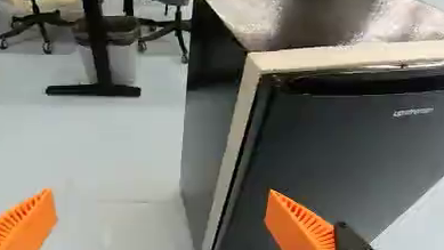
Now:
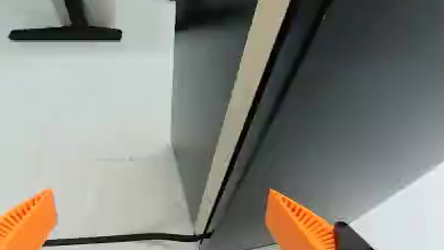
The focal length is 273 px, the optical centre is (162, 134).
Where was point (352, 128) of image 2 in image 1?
[305, 186]
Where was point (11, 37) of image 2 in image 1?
[47, 92]
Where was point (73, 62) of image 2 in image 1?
[98, 114]
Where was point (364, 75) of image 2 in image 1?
[301, 154]
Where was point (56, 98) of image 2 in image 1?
[82, 146]
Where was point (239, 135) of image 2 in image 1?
[227, 187]
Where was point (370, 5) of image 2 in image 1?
[290, 120]
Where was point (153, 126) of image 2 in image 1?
[164, 173]
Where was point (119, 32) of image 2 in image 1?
[138, 90]
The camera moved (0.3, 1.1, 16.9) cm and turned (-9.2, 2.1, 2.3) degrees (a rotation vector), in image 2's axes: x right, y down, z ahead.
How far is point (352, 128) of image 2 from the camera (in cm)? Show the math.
Same point in image 1: (305, 186)
Lens distortion: small
With the camera's turn undone = (305, 186) rotated by (9.2, -2.1, -2.3) degrees = (291, 136)
Parallax in x = 291 − 352 = -61 px
Pixels from centre = 291 − 162 = 129 px
Depth = (focal length × move right − pixels from centre × move ahead) ÷ parallax = (273 × 0.3 − 129 × 16.9) ÷ (-61) = (81.9 − 2180.1) ÷ (-61) = -2098.2 ÷ (-61) = 34.4 cm
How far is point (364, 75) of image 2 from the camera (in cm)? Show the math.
Same point in image 1: (301, 154)
Lens distortion: small
With the camera's turn undone = (301, 154) rotated by (9.2, -2.1, -2.3) degrees = (289, 105)
Parallax in x = 289 − 364 = -75 px
Pixels from centre = 289 − 162 = 127 px
Depth = (focal length × move right − pixels from centre × move ahead) ÷ parallax = (273 × 0.3 − 127 × 16.9) ÷ (-75) = (81.9 − 2146.3) ÷ (-75) = -2064.4 ÷ (-75) = 27.5 cm
